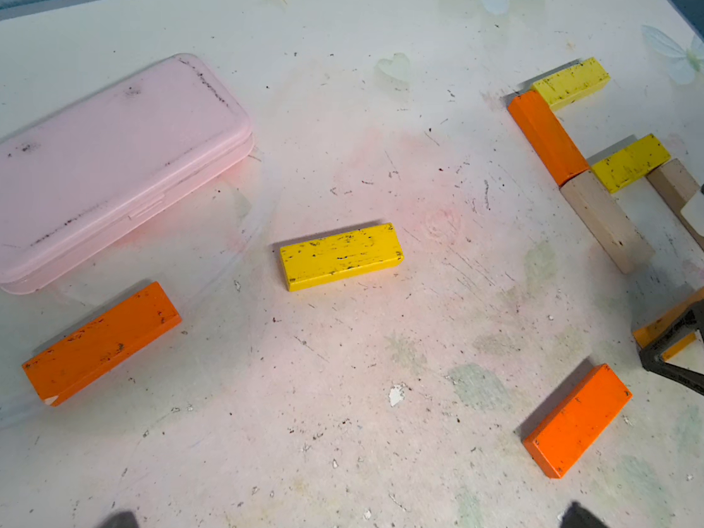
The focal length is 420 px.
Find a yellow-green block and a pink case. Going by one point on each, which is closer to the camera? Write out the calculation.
Yellow-green block: at (335, 257), depth: about 31.2 cm
Pink case: at (65, 186), depth: about 27.8 cm
Depths: 27.8 < 31.2
Closer: pink case
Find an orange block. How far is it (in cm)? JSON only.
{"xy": [558, 442], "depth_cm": 29.5}
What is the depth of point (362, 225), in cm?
33.8
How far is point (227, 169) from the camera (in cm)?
33.3
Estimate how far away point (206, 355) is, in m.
0.287
